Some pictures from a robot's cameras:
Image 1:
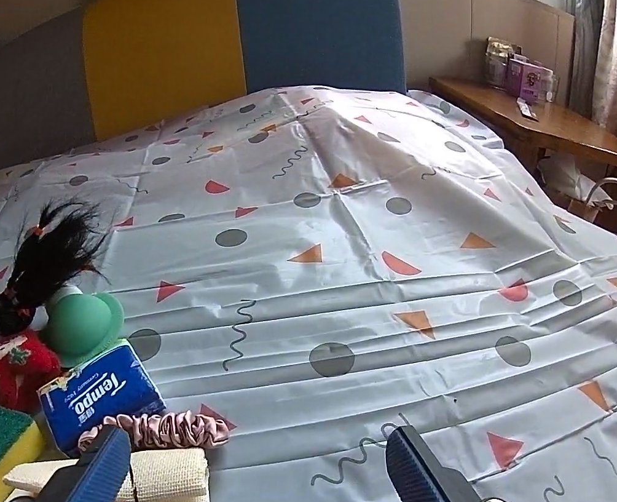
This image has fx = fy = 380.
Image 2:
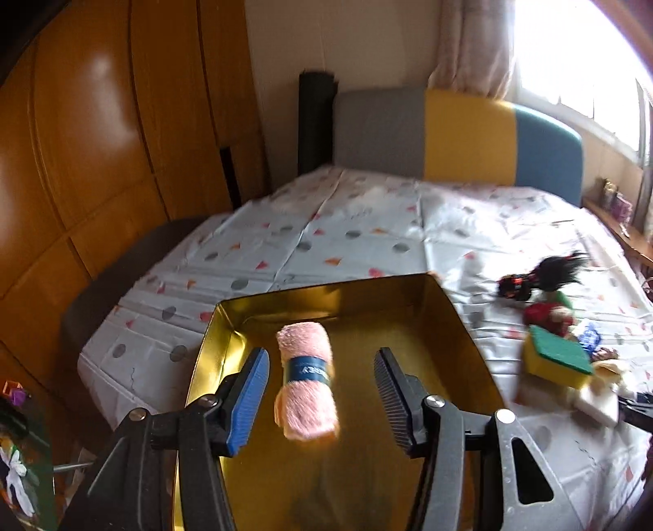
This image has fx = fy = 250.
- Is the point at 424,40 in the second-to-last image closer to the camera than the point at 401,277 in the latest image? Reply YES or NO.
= NO.
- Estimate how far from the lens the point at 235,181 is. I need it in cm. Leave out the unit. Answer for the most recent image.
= 110.0
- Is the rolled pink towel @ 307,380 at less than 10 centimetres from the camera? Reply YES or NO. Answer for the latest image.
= NO.
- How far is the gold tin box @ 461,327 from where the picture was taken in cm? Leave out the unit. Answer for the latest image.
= 22.6
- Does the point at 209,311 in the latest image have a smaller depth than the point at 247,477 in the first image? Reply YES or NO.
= NO.
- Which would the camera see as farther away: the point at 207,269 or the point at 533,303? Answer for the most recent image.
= point at 207,269
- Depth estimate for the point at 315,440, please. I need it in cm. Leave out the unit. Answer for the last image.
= 20.5
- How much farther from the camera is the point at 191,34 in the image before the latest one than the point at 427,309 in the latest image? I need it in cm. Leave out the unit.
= 42.7
